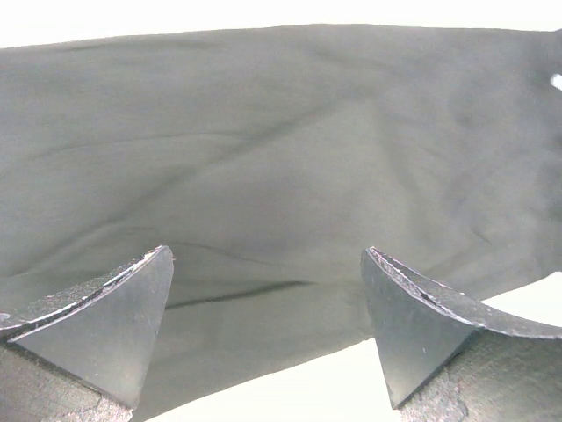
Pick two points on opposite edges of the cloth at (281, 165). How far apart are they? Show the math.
Real span ≈ 26.8 cm
Opposite edges: (281, 27), (281, 368)
Span in the image = 368 - 27 = 341 px
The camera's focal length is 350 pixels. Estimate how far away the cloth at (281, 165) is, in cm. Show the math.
Depth = focal length · real span / span in the image = 350 · 26.8 / 341 = 27.5 cm
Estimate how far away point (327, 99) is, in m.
0.27
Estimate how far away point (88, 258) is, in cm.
23.1
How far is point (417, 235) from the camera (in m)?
0.32
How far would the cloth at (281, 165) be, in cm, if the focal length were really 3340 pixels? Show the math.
Depth = focal length · real span / span in the image = 3340 · 26.8 / 341 = 262.5 cm
